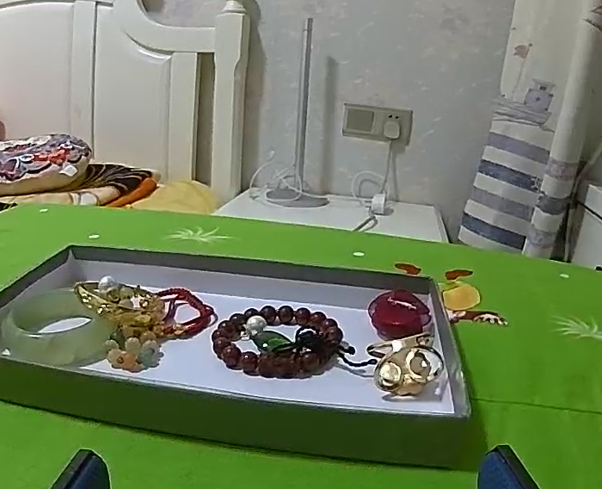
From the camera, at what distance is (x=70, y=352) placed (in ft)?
0.94

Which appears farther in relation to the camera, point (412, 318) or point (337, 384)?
point (412, 318)

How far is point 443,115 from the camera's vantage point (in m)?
1.29

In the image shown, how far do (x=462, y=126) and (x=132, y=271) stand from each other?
1.09 m

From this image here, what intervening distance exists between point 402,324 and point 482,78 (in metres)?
1.09

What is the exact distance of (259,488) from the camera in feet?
0.70

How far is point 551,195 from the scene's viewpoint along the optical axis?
78.5 cm

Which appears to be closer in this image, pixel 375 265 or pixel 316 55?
pixel 375 265

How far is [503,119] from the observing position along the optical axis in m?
0.99

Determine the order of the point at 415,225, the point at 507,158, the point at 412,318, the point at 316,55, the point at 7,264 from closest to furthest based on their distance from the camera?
1. the point at 412,318
2. the point at 7,264
3. the point at 507,158
4. the point at 415,225
5. the point at 316,55

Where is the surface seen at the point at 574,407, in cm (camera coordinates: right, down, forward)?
(16.6, 9.4, 28.0)

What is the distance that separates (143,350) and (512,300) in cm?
30.6

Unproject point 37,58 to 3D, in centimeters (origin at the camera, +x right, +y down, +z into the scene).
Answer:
(-77.4, -57.7, 138.2)

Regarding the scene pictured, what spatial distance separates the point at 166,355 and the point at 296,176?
109.3 centimetres

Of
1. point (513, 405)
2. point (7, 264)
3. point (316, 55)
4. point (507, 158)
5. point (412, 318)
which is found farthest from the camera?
point (316, 55)

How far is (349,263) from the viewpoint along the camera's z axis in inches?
19.21

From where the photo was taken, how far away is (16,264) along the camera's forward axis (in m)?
0.44

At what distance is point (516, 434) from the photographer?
25.6 centimetres

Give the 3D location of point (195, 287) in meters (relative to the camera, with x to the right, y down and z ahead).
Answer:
(-0.080, 0.031, 0.396)

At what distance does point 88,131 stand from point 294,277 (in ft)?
4.13

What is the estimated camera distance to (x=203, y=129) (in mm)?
1388

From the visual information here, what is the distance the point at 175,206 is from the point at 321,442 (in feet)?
3.37

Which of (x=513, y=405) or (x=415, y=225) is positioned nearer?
(x=513, y=405)
